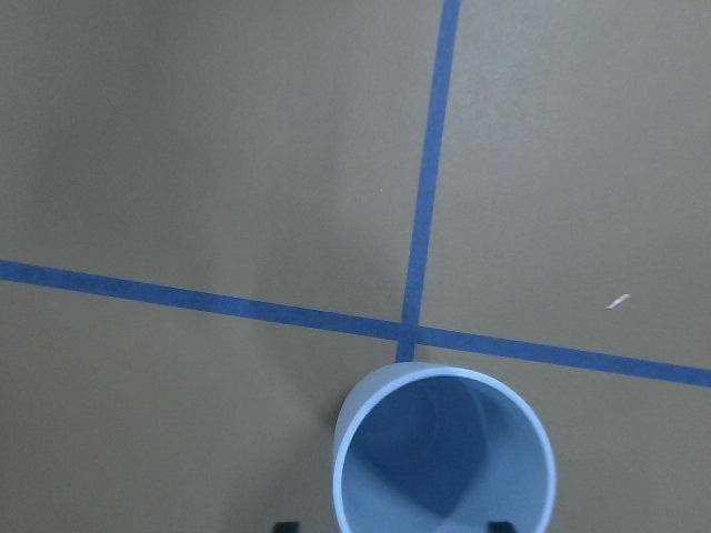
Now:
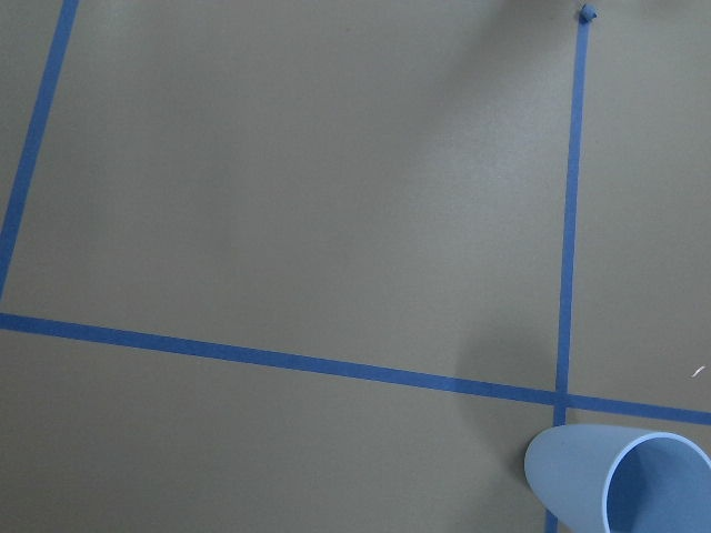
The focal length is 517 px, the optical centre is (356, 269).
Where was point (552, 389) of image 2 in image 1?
[397, 319]
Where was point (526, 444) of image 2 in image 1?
[350, 387]
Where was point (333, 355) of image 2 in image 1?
[81, 266]
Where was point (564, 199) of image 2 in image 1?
[430, 59]
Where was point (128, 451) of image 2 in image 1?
out of view
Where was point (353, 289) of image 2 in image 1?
[113, 177]
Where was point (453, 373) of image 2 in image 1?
[251, 294]
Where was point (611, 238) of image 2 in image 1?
[497, 114]
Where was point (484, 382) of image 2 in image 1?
[296, 307]
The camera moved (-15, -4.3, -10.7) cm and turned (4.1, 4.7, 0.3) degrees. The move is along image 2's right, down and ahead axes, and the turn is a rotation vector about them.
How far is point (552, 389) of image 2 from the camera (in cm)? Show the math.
In image 1: (397, 319)
Lens distortion: small
Without the rotation = (397, 319) rotated by (-4.1, -4.7, -0.3) degrees = (355, 356)
Shift in x = 355 - 552 = -197 px
Pixels from centre = 355 - 356 = -1 px
Depth = (focal length * move right - pixels from centre * move ahead) / shift = (517 * (-15) - (-1) * (-10.7)) / (-197) = (-7755 - 10.7) / (-197) = -7765.7 / (-197) = 39.4 cm
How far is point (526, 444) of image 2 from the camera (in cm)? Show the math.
In image 1: (350, 387)
Lens distortion: small
Without the rotation = (350, 387) rotated by (-4.1, -4.7, -0.3) degrees = (308, 427)
Shift in x = 308 - 526 = -218 px
Pixels from centre = 308 - 356 = -48 px
Depth = (focal length * move right - pixels from centre * move ahead) / shift = (517 * (-15) - (-48) * (-10.7)) / (-218) = (-7755 - 513.6) / (-218) = -8268.6 / (-218) = 37.9 cm
